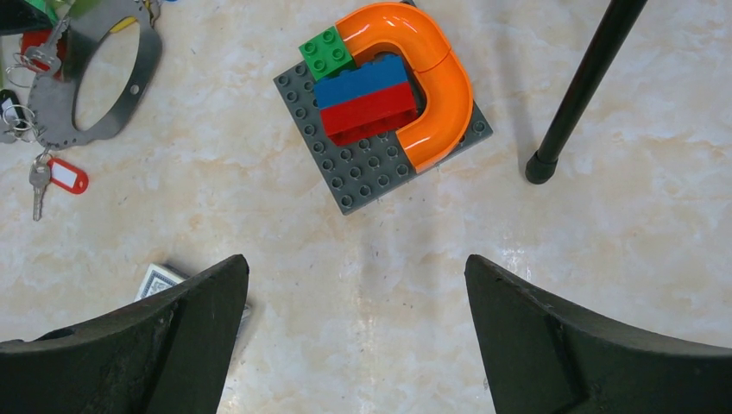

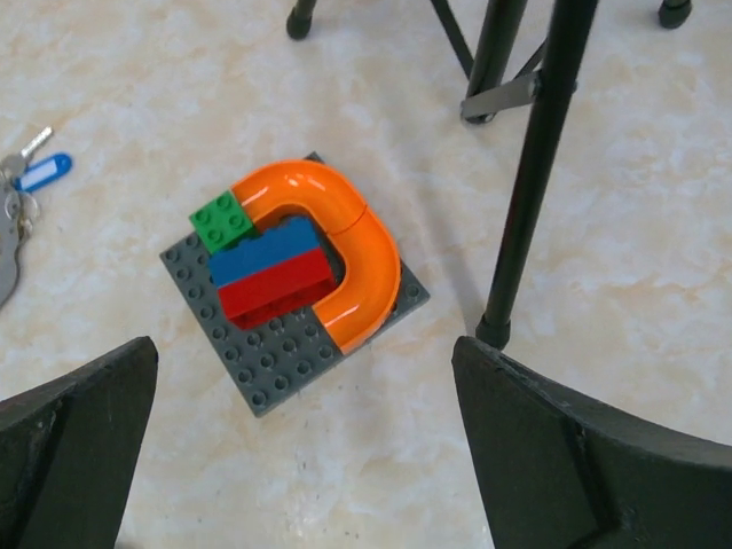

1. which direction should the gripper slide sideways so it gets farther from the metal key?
right
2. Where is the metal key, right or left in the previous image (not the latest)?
left
